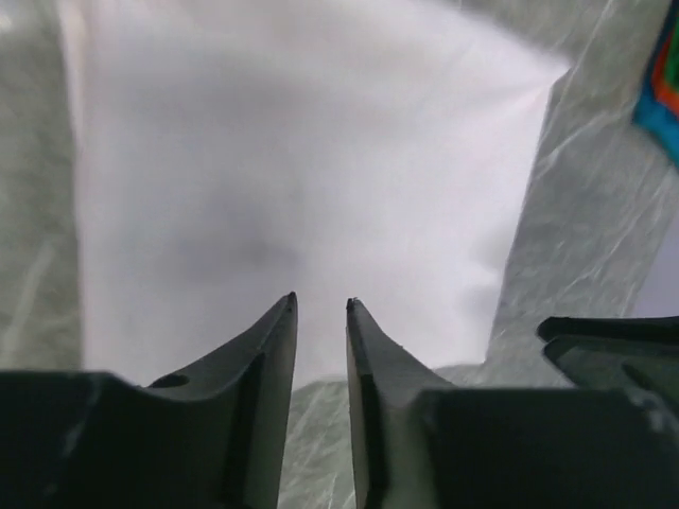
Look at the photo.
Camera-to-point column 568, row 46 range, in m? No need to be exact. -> 0.31
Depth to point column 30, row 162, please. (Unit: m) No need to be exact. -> 0.15
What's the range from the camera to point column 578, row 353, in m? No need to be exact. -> 0.20
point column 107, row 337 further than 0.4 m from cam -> nope
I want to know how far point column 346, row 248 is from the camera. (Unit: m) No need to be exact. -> 0.26
